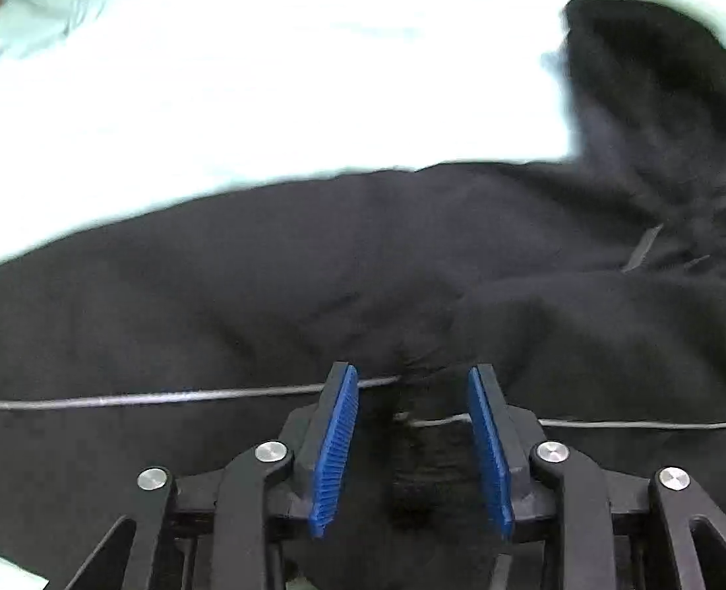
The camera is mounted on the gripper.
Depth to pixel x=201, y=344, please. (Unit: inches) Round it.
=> About 6 inches
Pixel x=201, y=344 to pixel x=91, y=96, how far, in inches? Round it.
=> About 10 inches
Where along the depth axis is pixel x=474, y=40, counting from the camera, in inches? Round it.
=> About 11 inches
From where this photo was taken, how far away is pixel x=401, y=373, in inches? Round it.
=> About 6 inches
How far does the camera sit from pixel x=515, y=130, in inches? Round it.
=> About 10 inches
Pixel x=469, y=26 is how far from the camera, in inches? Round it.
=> About 12 inches
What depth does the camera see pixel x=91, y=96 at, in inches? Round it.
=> About 10 inches
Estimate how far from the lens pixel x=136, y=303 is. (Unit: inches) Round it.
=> About 6 inches
